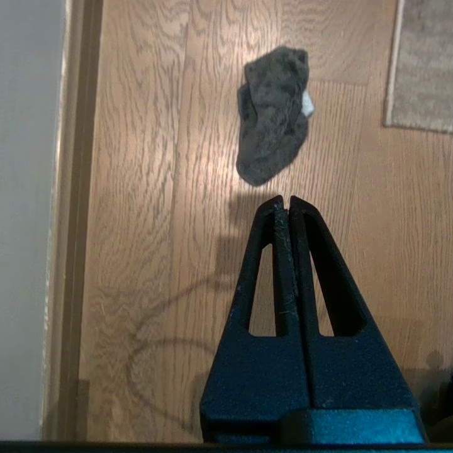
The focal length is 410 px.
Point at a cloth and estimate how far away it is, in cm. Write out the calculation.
Location: (272, 114)
Edges: (274, 176), (275, 48)
Size in the image = sqrt((275 - 274)^2 + (176 - 48)^2) = 128 px
Actual size: about 16.4 cm
Depth = focal length * actual size / size in the image = 410 * 16.4 / 128 = 52.5 cm
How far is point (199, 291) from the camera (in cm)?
59.5
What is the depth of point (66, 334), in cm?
54.8
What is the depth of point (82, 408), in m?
0.608
